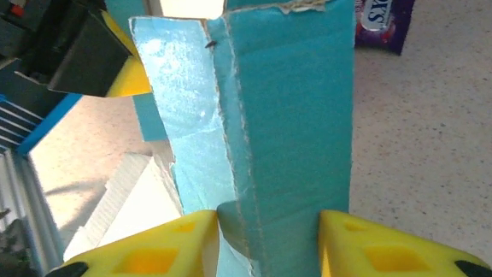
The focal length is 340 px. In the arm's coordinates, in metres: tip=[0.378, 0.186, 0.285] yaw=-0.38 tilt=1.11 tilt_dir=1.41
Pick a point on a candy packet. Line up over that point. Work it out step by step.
Candy packet: at (383, 14)
Spot straight below the gripper: (267, 226)
Offset right in the picture ≈ 0.062 m
Offset up in the picture ≈ 0.313 m
Picture right, in the arm's axes = (cos(yaw), sin(yaw)) = (cos(-0.38), sin(-0.38)) = (0.929, -0.371)
Picture up, in the arm's axes = (-sin(yaw), cos(yaw)) = (0.371, 0.929)
Move = offset right · picture right + offset up · picture up = 0.062 · (0.929, -0.371) + 0.313 · (0.371, 0.929) = (0.174, 0.268) m
Goal = tip + move = (0.378, 0.186) + (0.174, 0.268) = (0.552, 0.454) m
Distance to move = √(0.174² + 0.268²) = 0.320 m
Lined up already (within 0.02 m)? 0.320 ≥ 0.02, so no
